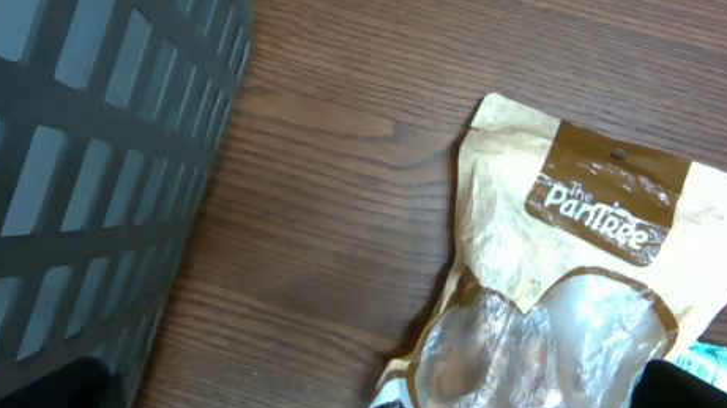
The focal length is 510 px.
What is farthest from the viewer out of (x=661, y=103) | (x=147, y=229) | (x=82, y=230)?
(x=661, y=103)

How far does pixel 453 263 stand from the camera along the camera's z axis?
28.5 centimetres

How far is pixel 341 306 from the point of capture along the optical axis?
0.987 ft

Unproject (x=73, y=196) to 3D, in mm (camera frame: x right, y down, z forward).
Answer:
(-89, -2, 155)

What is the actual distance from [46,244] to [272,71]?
0.187 meters

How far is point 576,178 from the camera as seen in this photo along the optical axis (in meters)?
0.266

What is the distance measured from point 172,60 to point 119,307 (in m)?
0.108

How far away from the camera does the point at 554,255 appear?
0.868ft

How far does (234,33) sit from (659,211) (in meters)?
0.235

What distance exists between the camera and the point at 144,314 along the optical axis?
0.258 meters

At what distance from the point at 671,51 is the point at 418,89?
0.149 metres

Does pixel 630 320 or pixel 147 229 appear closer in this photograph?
pixel 147 229

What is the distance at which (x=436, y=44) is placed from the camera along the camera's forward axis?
0.304 metres

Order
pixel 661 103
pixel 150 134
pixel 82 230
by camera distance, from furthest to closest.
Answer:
pixel 661 103, pixel 150 134, pixel 82 230

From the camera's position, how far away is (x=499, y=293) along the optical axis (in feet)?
0.860

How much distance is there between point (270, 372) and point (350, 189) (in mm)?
118

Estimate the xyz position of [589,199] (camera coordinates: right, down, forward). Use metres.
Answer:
(0.116, -0.002, 0.264)

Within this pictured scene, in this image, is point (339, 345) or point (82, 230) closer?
point (82, 230)

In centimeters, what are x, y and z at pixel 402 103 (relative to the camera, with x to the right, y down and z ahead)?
(2.3, -6.0, 30.4)

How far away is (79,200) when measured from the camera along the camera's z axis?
15.9cm

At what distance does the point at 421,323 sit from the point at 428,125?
0.382 feet

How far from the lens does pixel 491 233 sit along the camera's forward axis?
266 millimetres
